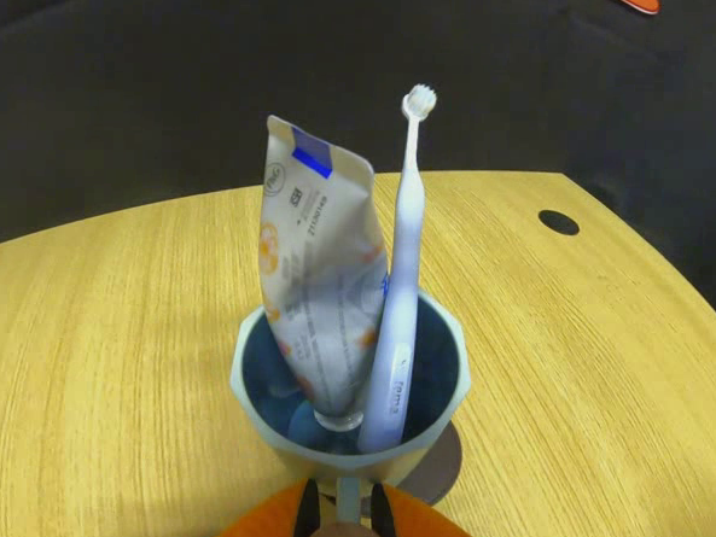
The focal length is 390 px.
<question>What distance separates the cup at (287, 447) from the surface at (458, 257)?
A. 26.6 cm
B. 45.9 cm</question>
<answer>A.</answer>
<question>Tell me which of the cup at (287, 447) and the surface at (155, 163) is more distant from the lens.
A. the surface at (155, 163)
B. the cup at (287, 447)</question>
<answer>A.</answer>
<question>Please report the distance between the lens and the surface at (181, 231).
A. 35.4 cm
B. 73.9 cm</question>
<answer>A.</answer>
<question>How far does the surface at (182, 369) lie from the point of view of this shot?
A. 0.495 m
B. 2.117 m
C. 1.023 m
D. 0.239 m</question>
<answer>D.</answer>
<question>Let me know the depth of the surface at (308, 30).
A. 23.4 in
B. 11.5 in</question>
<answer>B.</answer>
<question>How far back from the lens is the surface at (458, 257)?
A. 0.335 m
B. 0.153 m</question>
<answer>A.</answer>
